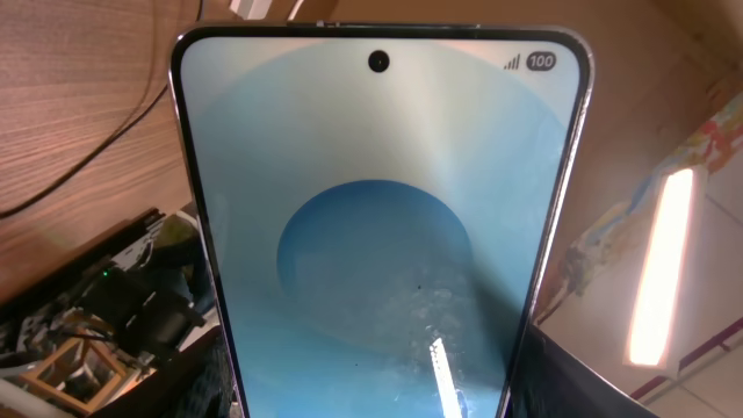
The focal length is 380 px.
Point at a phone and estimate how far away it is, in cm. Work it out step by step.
Position in the image: (380, 137)
Edges: (199, 220), (555, 220)
Apparent size = 555 - 199 = 356 px
Actual size ≈ 7.3 cm
Distance = focal length · actual size / apparent size = 380 · 7.3 / 356 = 7.8 cm
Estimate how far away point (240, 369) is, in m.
0.10
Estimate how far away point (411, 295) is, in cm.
8.6
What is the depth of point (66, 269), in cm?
45.5
